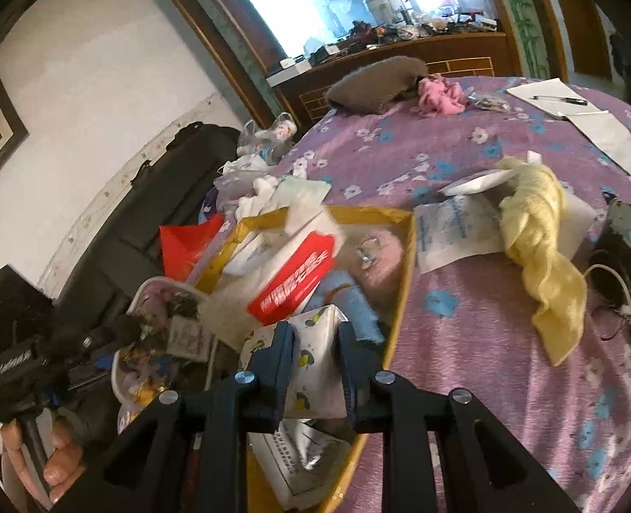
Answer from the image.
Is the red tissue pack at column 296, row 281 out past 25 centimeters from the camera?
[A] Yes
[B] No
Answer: B
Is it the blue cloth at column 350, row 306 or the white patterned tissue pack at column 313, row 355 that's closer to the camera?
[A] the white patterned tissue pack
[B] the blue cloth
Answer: A
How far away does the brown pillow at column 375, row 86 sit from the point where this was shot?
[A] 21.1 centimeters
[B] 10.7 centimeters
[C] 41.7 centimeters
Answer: C
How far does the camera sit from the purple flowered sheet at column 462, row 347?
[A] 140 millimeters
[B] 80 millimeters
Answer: A
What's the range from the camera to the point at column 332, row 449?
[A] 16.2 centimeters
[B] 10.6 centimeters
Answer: B
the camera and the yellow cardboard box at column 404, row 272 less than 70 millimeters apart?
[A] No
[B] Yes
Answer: A
